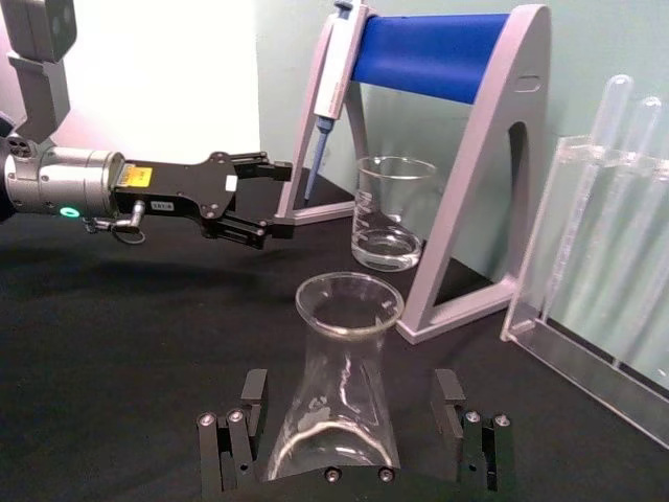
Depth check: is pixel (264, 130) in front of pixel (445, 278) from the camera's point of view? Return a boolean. false
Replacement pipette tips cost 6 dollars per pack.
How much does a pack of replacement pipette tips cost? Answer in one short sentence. A pack of replacement pipette tips costs 6 dollars.
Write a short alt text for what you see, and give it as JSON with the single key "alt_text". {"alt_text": "A robot arm on a dark lab table with clear glassware, a pipette on a stand and a rack of test tubes."}
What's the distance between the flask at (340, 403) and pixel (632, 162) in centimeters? 25.7cm
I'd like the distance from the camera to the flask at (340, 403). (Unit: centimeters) 17.7cm
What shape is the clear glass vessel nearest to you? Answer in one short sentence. It is roughly conical, with a wide base, a narrower neck and a flared round rim.
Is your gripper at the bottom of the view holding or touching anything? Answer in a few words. Nothing that I can see.
